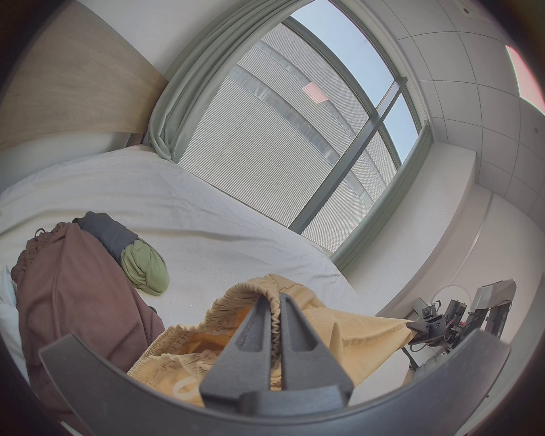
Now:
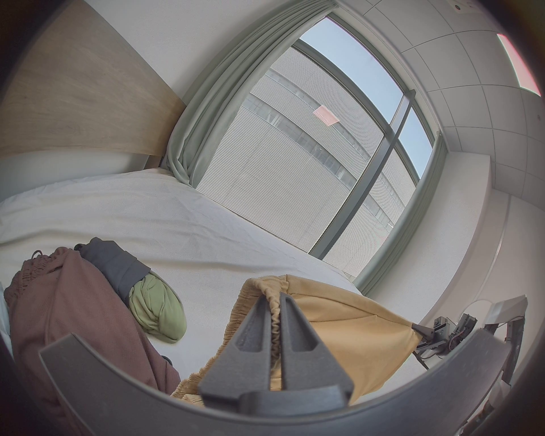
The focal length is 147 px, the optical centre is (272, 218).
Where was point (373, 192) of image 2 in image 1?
[357, 172]
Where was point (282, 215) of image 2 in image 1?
[263, 190]
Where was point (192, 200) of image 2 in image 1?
[173, 175]
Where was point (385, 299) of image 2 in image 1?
[360, 275]
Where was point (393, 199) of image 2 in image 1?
[377, 181]
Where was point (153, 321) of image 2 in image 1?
[142, 277]
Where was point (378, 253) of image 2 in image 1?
[355, 230]
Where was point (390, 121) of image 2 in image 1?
[377, 104]
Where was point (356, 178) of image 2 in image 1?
[340, 156]
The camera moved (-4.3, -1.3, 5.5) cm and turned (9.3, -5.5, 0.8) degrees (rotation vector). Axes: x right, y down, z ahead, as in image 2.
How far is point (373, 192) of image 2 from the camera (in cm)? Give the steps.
In image 1: (357, 172)
Lens distortion: too large to triangulate
Depth ≈ 136.3 cm
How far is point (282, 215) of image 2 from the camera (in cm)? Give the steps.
In image 1: (263, 190)
Lens distortion: small
Without the rotation = (263, 190) rotated by (-9.3, 5.5, -0.8) degrees = (277, 214)
Parallax in x = 277 − 282 = -5 px, too small to triangulate
Depth ≈ 133.8 cm
